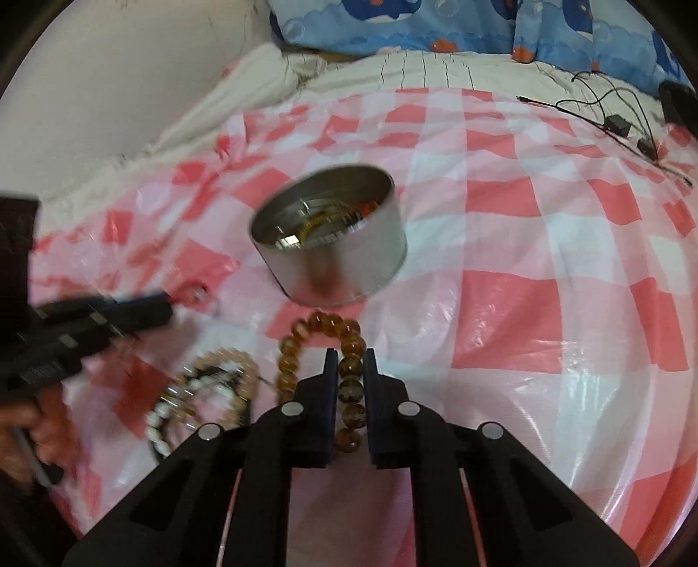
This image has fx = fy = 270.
Question: How far is point x=380, y=405 located from the tin seen at x=344, y=261?
Answer: 80 millimetres

Question: Can you measure point x=526, y=308 to point x=496, y=450?
Answer: 81 millimetres

Question: distance camera point x=415, y=162
Answer: 230 millimetres

